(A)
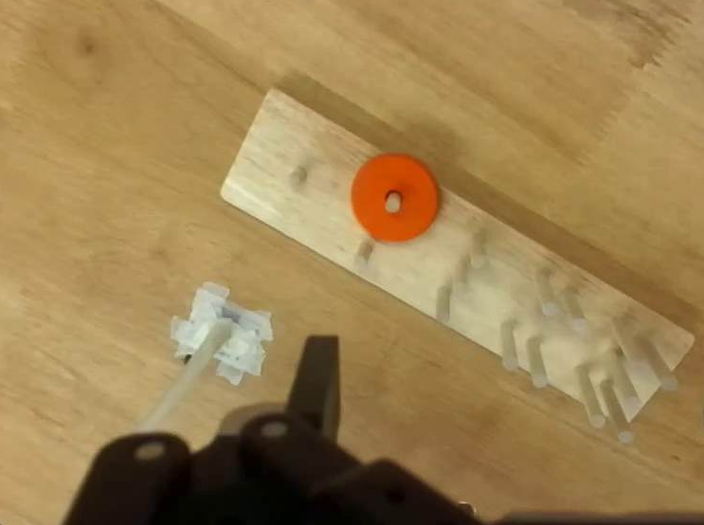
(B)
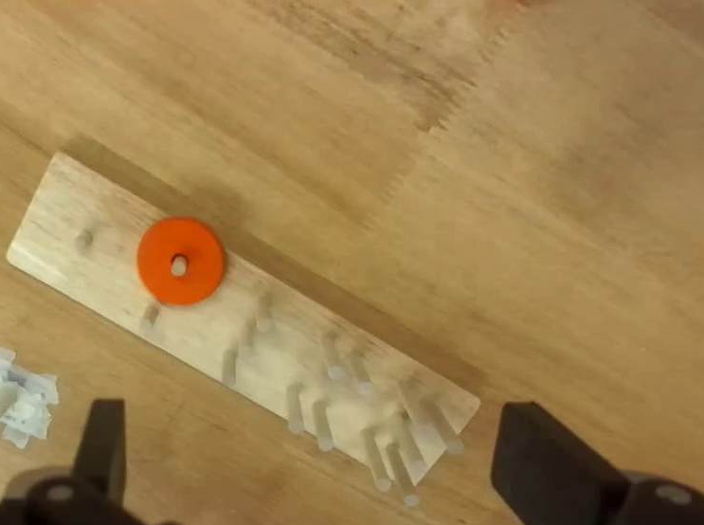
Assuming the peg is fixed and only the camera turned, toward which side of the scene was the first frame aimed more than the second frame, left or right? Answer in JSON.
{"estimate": "left"}

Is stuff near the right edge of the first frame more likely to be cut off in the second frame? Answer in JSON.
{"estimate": "no"}

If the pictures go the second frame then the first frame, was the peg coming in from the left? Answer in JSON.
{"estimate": "yes"}

